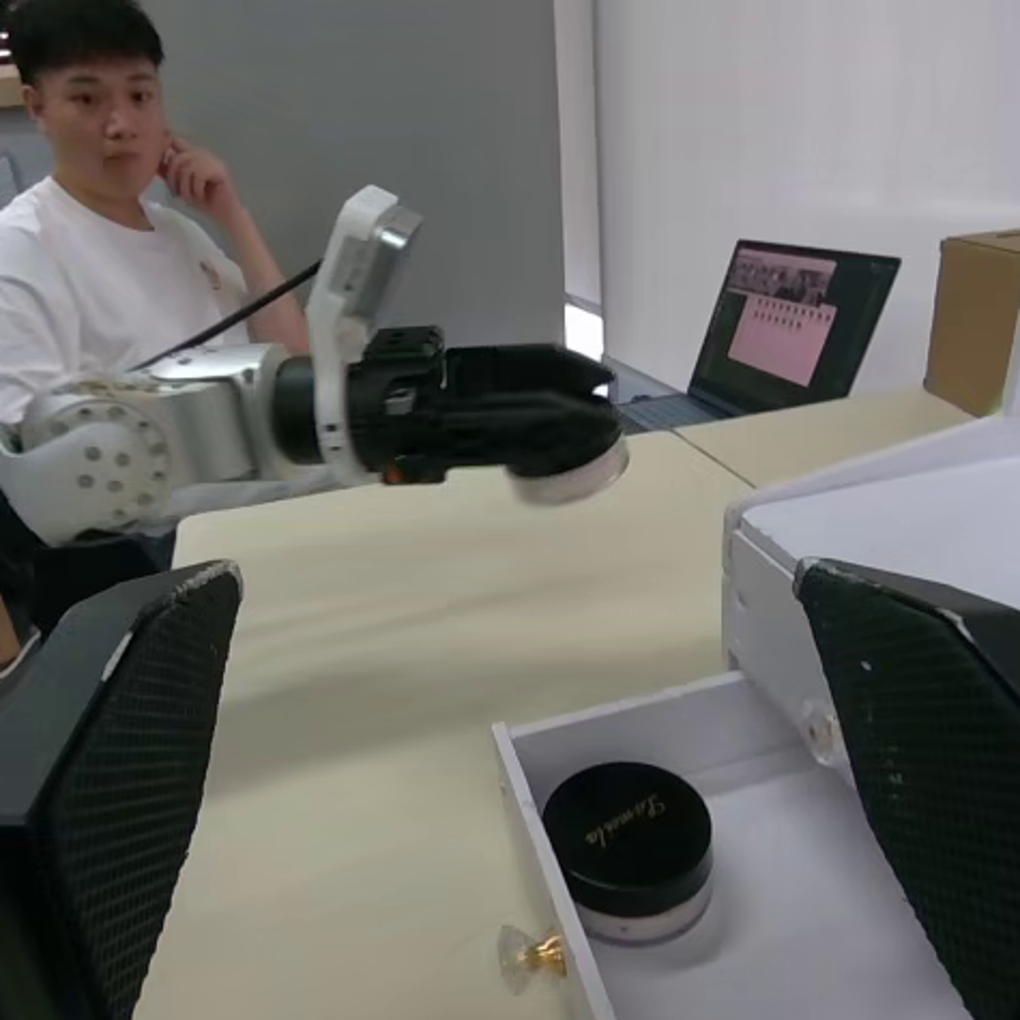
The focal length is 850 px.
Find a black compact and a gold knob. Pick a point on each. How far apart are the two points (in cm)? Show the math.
Black compact: at (630, 827), depth ≈ 25.4 cm
Gold knob: at (525, 956), depth ≈ 26.4 cm
Offset across the image ≈ 5.5 cm
Depth offset = 26.4 - 25.4 = 1.0 cm
Distance = sqrt(offset across the image^2 + depth offset^2) = sqrt(5.5^2 + 1.0^2) = 5.6 cm
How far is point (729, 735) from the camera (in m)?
0.298
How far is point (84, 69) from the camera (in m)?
0.899
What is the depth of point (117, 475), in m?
0.317
